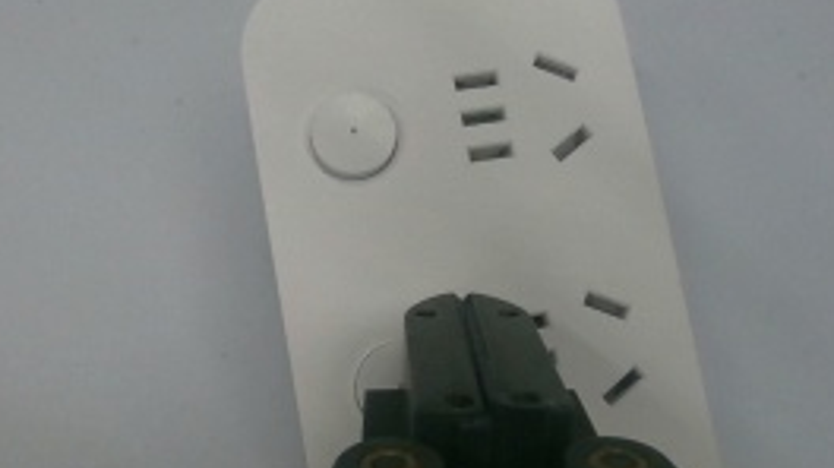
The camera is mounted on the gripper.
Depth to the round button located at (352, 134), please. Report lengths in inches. 4.4
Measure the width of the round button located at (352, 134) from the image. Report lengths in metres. 0.014
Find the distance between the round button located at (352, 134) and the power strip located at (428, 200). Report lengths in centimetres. 1.6
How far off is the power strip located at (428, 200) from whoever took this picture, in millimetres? 112
